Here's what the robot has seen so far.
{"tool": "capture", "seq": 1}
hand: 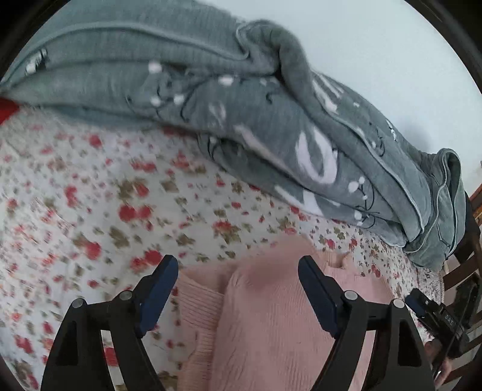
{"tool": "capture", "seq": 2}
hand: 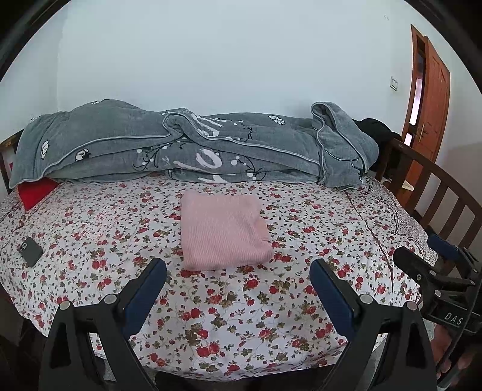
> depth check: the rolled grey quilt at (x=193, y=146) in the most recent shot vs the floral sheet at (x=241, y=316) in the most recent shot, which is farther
The rolled grey quilt.
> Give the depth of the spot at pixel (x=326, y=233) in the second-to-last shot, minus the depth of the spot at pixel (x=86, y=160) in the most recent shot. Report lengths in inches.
-8.6 inches.
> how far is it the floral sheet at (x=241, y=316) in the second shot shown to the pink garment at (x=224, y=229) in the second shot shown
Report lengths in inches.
7.4 inches.
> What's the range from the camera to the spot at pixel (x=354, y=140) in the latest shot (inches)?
25.2 inches.
